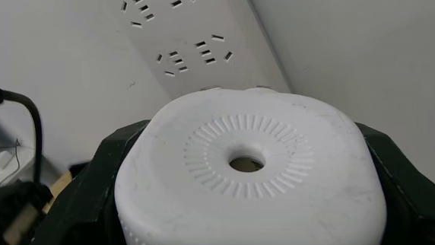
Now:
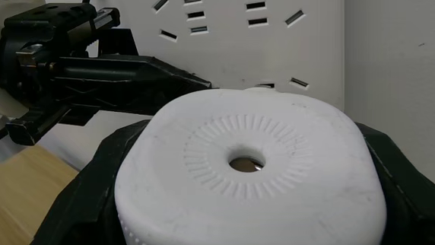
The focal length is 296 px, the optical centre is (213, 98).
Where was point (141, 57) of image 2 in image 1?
moved
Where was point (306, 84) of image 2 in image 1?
[220, 34]
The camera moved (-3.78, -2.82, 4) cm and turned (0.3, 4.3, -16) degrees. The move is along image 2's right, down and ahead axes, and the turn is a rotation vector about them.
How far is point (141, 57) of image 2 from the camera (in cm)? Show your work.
Same point in image 1: it moved, so can't triangulate
Depth by eye ≈ 12.7 cm
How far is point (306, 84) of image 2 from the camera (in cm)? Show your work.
Same point in image 1: (220, 34)
Lens distortion: small
Without the rotation = (220, 34) rotated by (-0.3, -4.3, 16) degrees = (215, 37)
Parallax in x = 215 − 306 = -91 px
Pixels from centre = 215 − 213 = 2 px
Depth = (focal length × move right − pixels from centre × move ahead) ÷ parallax = (296 × (-3.78) − 2 × 4) ÷ (-91) = (-1118.88 − 8) ÷ (-91) = -1126.88 ÷ (-91) = 12.4 cm
